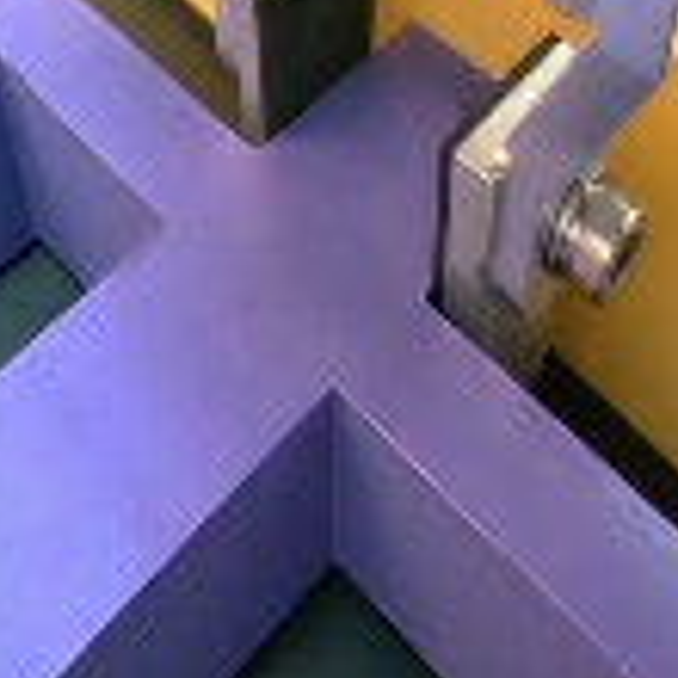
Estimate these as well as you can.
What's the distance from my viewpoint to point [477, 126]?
0.125 m
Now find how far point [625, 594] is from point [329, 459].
0.044 m
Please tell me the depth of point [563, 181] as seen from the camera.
0.119 m
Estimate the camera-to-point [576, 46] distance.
0.131 m
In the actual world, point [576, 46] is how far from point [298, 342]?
0.047 m
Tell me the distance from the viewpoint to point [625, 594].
0.111 m
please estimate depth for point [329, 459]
0.135 m
